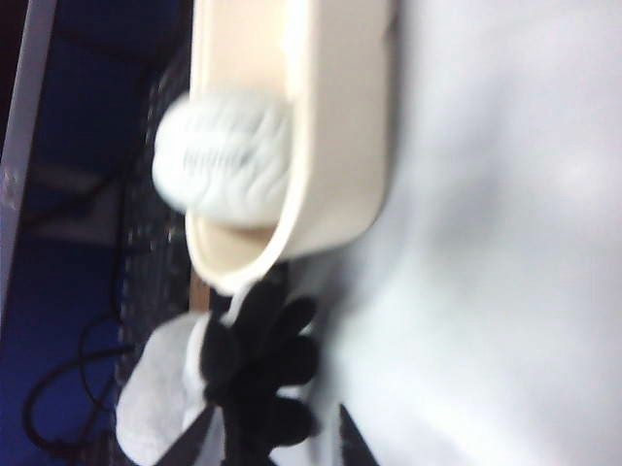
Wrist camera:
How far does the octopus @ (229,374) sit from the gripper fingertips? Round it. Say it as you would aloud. five centimetres
